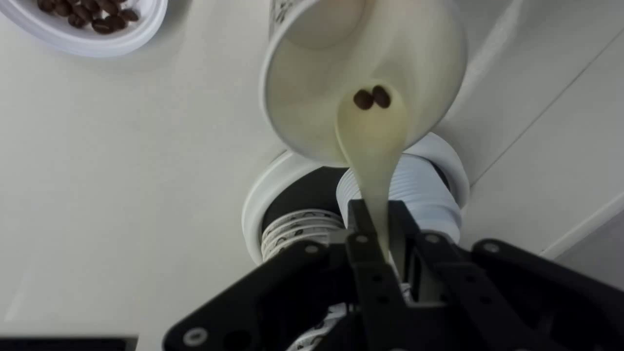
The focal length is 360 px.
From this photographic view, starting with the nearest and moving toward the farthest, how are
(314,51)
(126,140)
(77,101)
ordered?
(314,51)
(77,101)
(126,140)

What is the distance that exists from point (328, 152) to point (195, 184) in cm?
18.3

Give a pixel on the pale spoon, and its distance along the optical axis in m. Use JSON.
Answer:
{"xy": [373, 136], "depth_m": 0.179}

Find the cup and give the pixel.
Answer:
(307, 102)

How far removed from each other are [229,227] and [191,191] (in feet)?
0.220

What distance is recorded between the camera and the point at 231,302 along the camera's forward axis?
0.094m

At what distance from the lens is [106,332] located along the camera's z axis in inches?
19.40

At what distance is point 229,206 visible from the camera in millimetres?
362

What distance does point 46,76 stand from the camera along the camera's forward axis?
238 millimetres

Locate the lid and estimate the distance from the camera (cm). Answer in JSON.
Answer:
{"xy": [113, 47], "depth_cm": 23.1}

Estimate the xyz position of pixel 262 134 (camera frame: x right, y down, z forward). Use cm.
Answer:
(-4.4, -3.7, 30.5)

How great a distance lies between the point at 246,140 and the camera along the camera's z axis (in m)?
0.305

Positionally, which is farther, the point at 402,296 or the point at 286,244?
the point at 286,244

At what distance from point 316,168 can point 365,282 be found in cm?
21.4

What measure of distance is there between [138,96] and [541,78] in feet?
1.009

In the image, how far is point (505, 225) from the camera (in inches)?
15.02

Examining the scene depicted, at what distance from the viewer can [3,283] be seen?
38.1 centimetres

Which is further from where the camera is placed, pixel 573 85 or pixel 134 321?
pixel 134 321

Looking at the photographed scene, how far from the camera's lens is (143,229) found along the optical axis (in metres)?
0.363

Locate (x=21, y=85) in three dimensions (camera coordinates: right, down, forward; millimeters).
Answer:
(-196, -62, 239)
